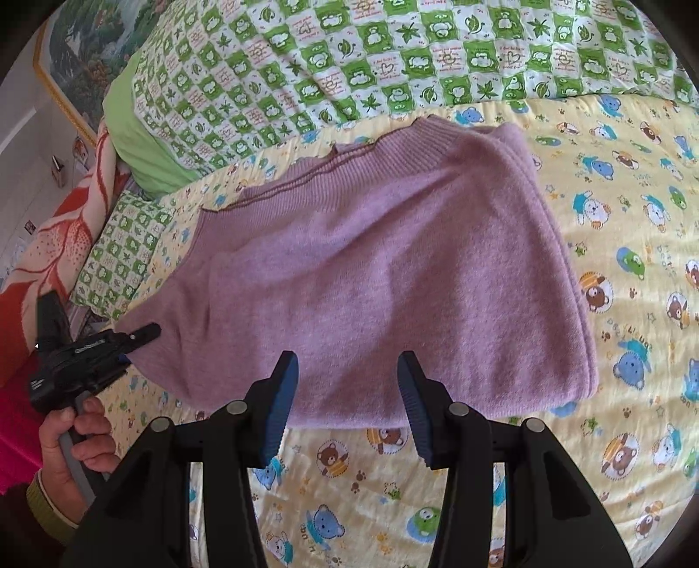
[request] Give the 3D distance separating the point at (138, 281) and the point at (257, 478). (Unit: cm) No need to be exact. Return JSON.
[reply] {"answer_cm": 57}
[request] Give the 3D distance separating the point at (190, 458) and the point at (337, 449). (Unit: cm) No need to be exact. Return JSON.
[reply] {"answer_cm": 14}
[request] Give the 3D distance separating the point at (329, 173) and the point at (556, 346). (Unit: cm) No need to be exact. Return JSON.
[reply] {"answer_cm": 26}
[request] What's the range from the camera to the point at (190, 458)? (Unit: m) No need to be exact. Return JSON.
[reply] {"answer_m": 0.06}
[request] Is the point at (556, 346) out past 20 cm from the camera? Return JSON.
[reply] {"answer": false}
